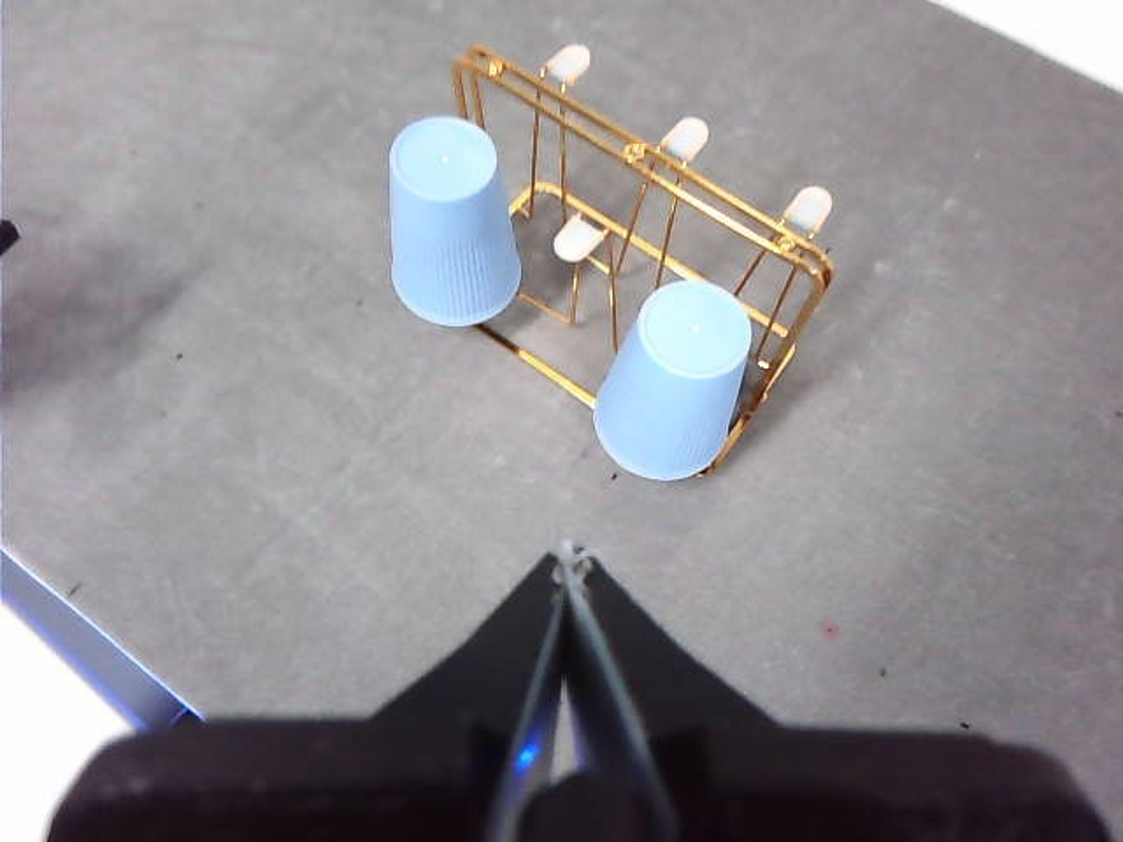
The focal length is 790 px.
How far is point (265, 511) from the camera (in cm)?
49.0
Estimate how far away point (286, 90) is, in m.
0.615
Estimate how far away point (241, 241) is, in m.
0.562
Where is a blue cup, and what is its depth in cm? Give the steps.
Location: (458, 271)
Edge pixels: (453, 118), (457, 325)
Apparent span = √((457 − 453)² + (325 − 118)²) = 207 px
Actual span ≈ 12.0 cm
Depth = focal length × actual span ÷ apparent span = 790 × 12.0 ÷ 207 = 45.8 cm
